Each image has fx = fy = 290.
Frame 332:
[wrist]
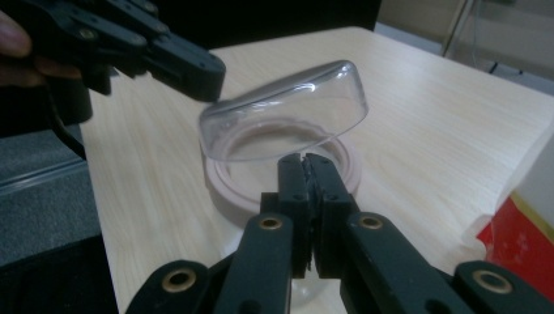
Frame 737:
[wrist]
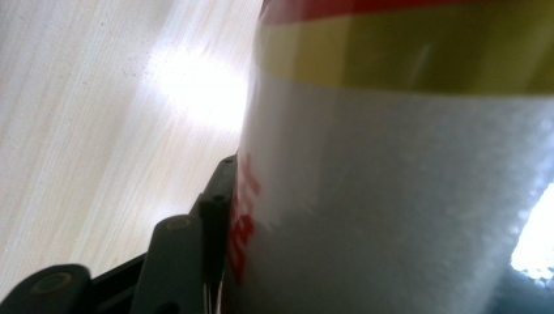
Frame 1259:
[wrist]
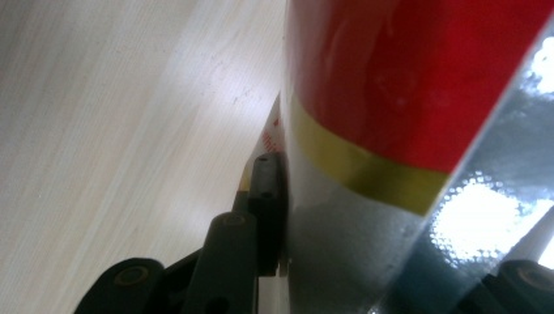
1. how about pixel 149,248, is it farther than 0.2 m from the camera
Yes.
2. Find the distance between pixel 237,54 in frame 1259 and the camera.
0.306 m.
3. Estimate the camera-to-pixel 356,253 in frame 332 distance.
0.062 m.
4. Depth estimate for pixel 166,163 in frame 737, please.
0.302 m.
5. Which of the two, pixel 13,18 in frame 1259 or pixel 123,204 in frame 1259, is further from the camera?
Pixel 123,204 in frame 1259.
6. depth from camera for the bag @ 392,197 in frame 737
0.055 m.
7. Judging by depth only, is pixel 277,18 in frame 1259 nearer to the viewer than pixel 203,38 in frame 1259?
No.
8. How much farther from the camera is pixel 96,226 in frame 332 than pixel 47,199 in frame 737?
0.787 m.
